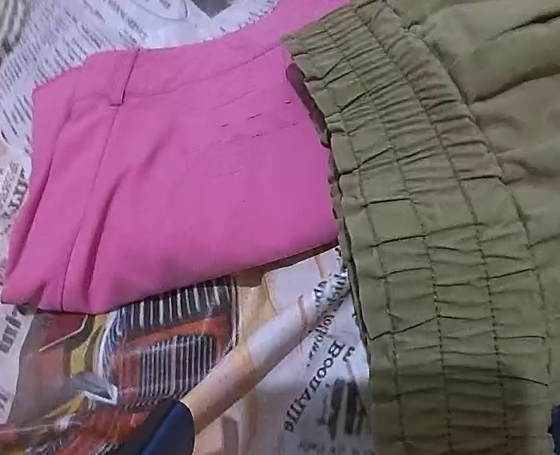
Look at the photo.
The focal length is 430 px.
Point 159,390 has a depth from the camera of 17.1 cm.
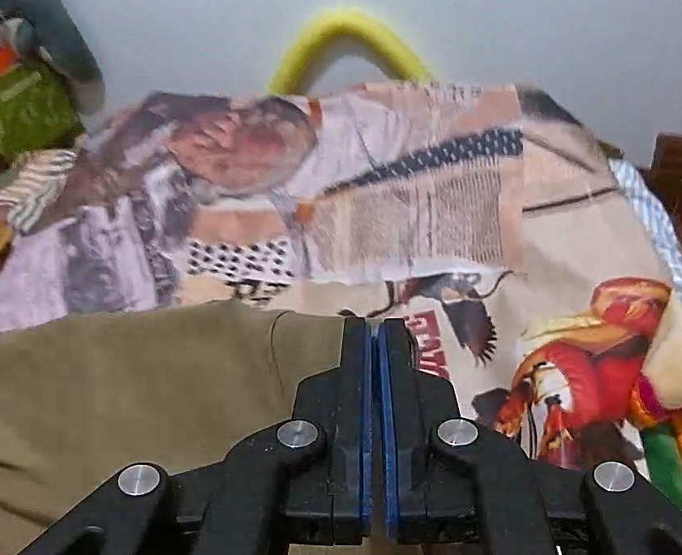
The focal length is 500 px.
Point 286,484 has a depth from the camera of 7.6 cm.
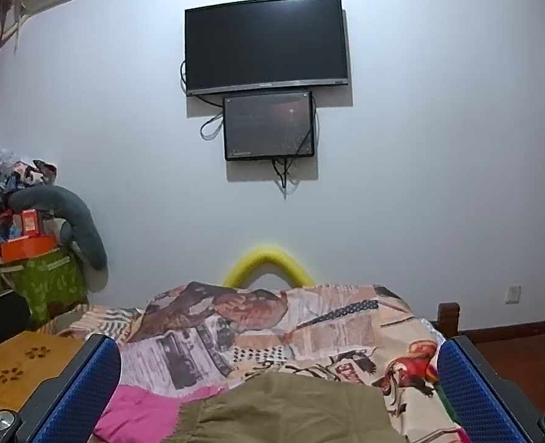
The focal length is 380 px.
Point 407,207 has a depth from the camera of 168.9 cm.
